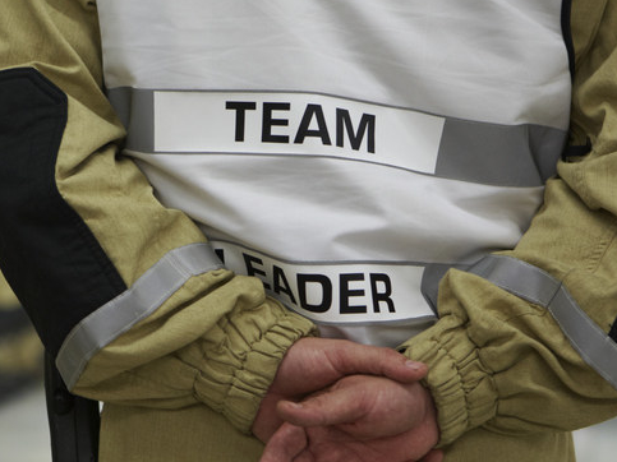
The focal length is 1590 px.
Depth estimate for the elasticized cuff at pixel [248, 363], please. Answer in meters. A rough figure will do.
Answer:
1.24
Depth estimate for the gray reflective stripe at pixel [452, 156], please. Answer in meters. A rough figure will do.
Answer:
1.32
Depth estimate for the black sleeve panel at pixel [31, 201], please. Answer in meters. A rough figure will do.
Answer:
1.25
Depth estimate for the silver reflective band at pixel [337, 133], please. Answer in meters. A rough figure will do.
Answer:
1.29
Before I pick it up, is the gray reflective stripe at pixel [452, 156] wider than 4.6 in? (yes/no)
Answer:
no
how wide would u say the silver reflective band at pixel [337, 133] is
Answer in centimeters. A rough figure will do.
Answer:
5
